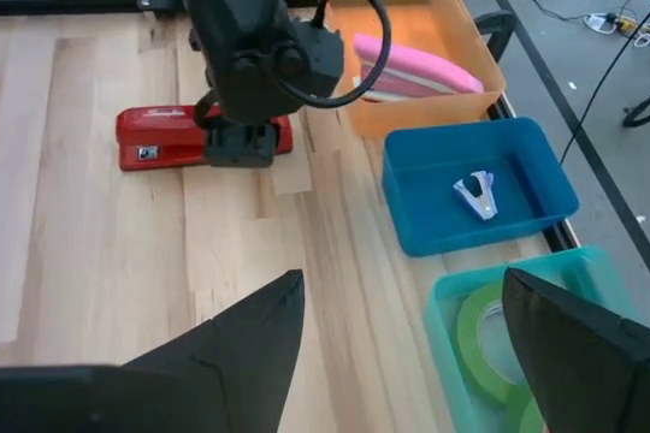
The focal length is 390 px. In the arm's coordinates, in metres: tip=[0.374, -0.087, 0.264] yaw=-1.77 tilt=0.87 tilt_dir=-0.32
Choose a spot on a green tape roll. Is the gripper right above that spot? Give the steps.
Green tape roll: pixel (483, 304)
Going straight down, the gripper lands at: (340, 385)
Offset right in the image: about 0.133 m
Offset up in the image: about 0.072 m
Image right, in the arm's axes = (cos(yaw), sin(yaw)) = (cos(-1.77), sin(-1.77)) = (-0.198, -0.980)
Image up, in the arm's axes = (-sin(yaw), cos(yaw)) = (0.980, -0.198)
Move = offset right * image right + offset up * image up = 0.133 * (-0.198, -0.980) + 0.072 * (0.980, -0.198) = (0.044, -0.145) m
New position = tip + move = (0.374, -0.087) + (0.044, -0.145) = (0.418, -0.232) m
Length of the move = sqrt(0.044^2 + (-0.145)^2) = 0.152 m
Lined up (within 0.02 m)? 0.152 >= 0.02, so no
